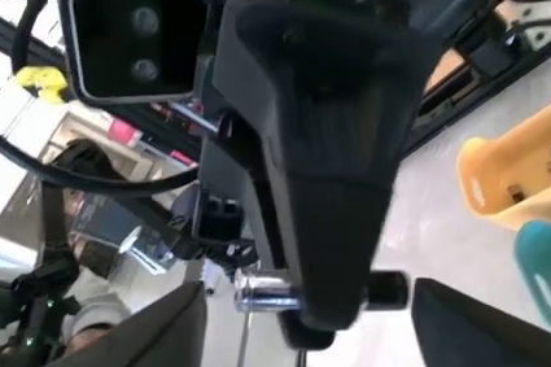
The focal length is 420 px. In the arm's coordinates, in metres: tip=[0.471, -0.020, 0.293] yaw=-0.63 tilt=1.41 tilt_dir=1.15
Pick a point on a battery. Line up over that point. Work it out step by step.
Battery: at (267, 295)
Where the gripper would land: (314, 297)
Gap right in the picture ≈ -0.003 m
Gap up in the picture ≈ -0.005 m
Picture right, in the arm's axes = (cos(yaw), sin(yaw)) = (cos(-0.63), sin(-0.63)) = (0.808, -0.589)
Picture up, in the arm's axes = (-sin(yaw), cos(yaw)) = (0.589, 0.808)
Move = gap right * picture right + gap up * picture up = -0.003 * (0.808, -0.589) + (-0.005) * (0.589, 0.808) = (-0.005, -0.002) m
Target = tip + move = (0.471, -0.020) + (-0.005, -0.002) = (0.466, -0.022) m
Length of the move = sqrt((-0.005)^2 + (-0.002)^2) = 0.005 m
Lined up before the move (within 0.02 m)? 0.005 < 0.02, so yes
